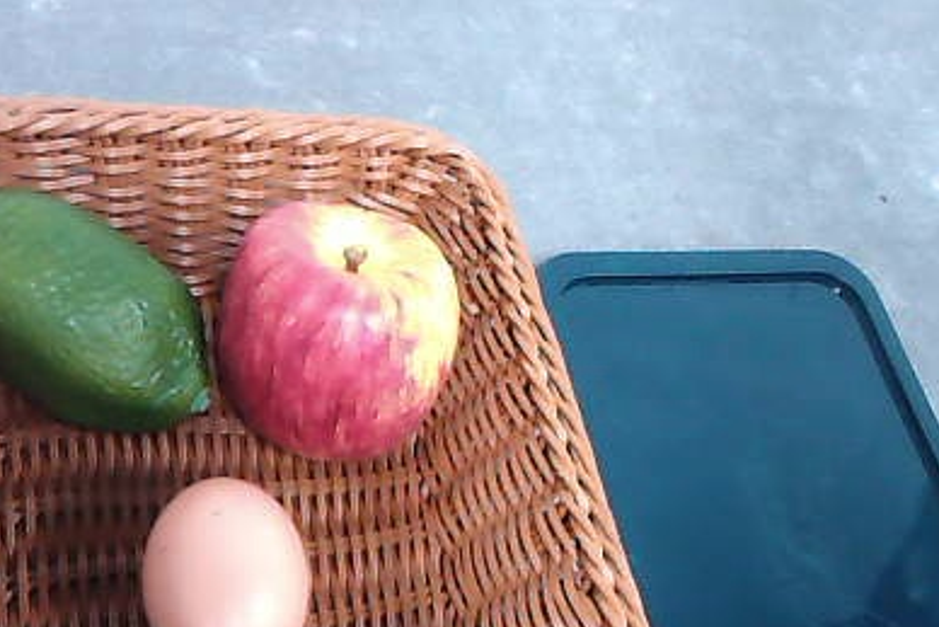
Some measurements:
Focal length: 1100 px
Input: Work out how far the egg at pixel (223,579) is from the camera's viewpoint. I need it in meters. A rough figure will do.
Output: 0.28 m or so.
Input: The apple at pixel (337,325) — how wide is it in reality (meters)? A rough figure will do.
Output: About 0.07 m across.
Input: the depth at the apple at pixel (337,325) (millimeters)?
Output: 299 mm from the camera.
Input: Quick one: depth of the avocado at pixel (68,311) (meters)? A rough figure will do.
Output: I'd say 0.30 m.
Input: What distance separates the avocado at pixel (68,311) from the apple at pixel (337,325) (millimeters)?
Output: I get 72 mm.
